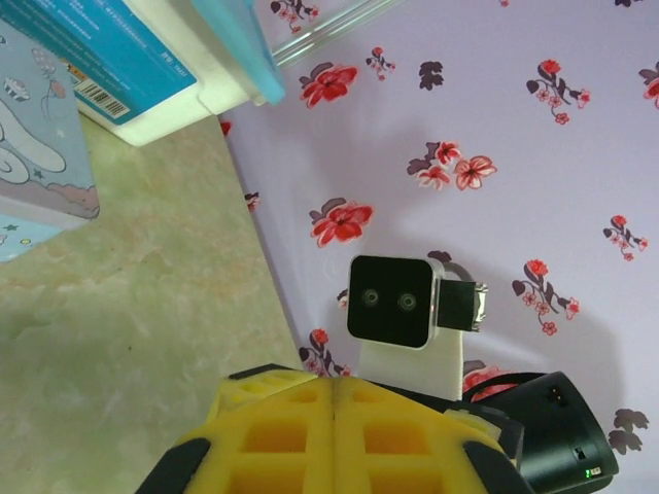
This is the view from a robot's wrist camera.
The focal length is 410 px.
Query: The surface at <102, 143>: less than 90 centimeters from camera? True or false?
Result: True
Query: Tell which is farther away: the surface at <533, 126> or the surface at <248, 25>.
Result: The surface at <533, 126> is the more distant one.
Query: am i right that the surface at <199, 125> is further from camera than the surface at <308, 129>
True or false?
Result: False
